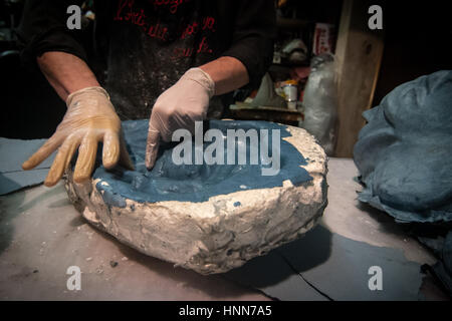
1. Given 0.4 m, is the latex glove @ column 83, row 136 nearer the camera than that? Format: JSON
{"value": false}
2. Tell me the distance between the camera and the surface at column 401, row 115. Use metres. Format: JSON
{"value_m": 0.761}
3. What's the range from the camera to the surface at column 248, row 69 in metres? Format: JSON
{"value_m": 0.768}
4. Please tell me the depth of the surface at column 367, row 220 as seen from the camera. Use metres. Format: JSON
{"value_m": 0.756}
5. Could you estimate how far the surface at column 40, row 14 is from the camera in metres? Format: JSON
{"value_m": 0.701}
6. The surface at column 248, row 69 from the latex glove @ column 83, row 136, distance in metres? Format: JSON
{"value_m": 0.405}
7. How long would a straight line from the surface at column 367, row 220 to the surface at column 40, row 14 be in metres? Format: JSON
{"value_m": 0.871}
